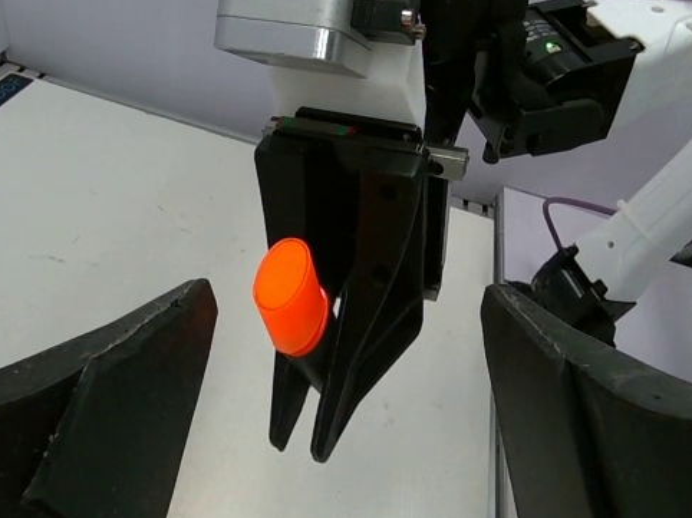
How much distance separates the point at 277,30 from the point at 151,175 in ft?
1.885

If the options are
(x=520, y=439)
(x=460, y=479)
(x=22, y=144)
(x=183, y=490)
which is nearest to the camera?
(x=520, y=439)

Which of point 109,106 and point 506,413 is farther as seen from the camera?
point 109,106

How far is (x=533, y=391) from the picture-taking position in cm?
10.3

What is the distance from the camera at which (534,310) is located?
0.391 feet

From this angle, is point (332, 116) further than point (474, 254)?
No

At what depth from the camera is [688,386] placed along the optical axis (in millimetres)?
80

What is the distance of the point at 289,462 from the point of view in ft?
1.629

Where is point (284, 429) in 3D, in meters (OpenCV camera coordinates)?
(-0.024, 0.069, 0.231)

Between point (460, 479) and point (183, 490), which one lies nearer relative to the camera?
point (183, 490)

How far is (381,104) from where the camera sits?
7.93 inches

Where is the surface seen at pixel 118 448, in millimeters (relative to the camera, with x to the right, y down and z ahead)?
(-39, 32, 99)

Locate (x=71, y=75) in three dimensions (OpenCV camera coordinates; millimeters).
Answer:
(-401, -269, 820)

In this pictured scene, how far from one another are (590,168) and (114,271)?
638 millimetres

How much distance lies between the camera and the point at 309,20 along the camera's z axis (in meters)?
0.160

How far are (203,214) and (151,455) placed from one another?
578mm

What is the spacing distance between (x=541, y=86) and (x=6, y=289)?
1.697 ft

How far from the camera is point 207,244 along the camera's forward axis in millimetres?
639

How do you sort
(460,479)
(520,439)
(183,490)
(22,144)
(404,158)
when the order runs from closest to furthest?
(520,439) < (404,158) < (183,490) < (460,479) < (22,144)

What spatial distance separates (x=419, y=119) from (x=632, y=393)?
5.89 inches

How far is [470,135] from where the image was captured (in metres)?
0.775

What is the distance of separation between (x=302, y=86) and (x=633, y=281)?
0.407 metres

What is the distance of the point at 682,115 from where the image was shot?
711 mm
